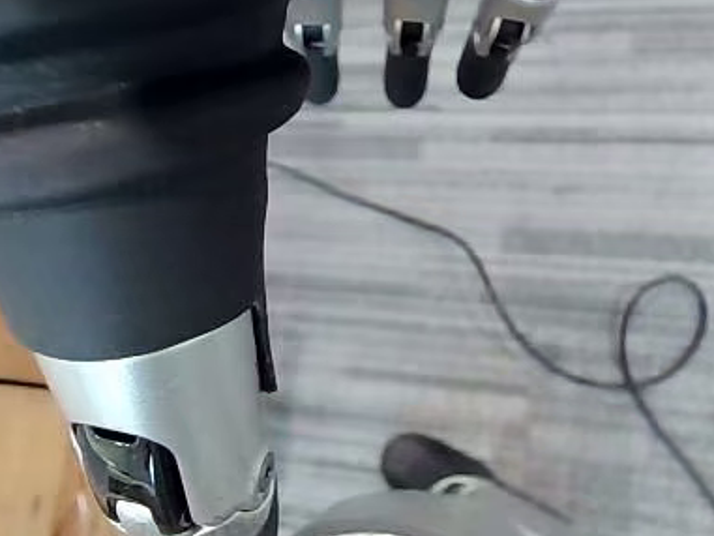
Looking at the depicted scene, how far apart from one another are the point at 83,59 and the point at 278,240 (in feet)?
2.035

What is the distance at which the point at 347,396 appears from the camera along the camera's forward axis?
592 mm

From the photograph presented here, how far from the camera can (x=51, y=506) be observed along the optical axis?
30.2 cm

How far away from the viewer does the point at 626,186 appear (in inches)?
24.23

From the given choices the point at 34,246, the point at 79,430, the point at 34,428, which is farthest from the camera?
the point at 34,428

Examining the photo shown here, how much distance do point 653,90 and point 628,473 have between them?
0.413 m

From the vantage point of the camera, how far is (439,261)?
623 mm

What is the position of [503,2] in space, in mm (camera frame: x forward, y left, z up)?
(130, -34, 62)

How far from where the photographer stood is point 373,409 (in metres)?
0.583

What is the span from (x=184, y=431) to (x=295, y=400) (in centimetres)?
52.8

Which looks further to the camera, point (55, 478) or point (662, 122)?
point (662, 122)

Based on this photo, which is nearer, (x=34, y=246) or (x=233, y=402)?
(x=34, y=246)

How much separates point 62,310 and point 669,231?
0.636 m

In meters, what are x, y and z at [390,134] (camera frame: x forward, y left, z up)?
(0.685, -0.041, 0.164)

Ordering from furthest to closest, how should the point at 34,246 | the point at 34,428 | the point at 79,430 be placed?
1. the point at 34,428
2. the point at 79,430
3. the point at 34,246

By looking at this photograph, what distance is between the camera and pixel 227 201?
0.066 meters

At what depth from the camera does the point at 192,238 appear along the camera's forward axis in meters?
0.066

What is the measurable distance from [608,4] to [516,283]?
1.235 feet

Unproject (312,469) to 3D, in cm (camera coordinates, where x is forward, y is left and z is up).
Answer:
(57.4, 4.5, -20.1)

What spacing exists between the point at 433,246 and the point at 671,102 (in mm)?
312

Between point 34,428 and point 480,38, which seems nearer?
point 480,38

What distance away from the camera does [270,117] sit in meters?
0.062

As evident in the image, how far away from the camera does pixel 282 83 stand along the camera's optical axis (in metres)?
0.061
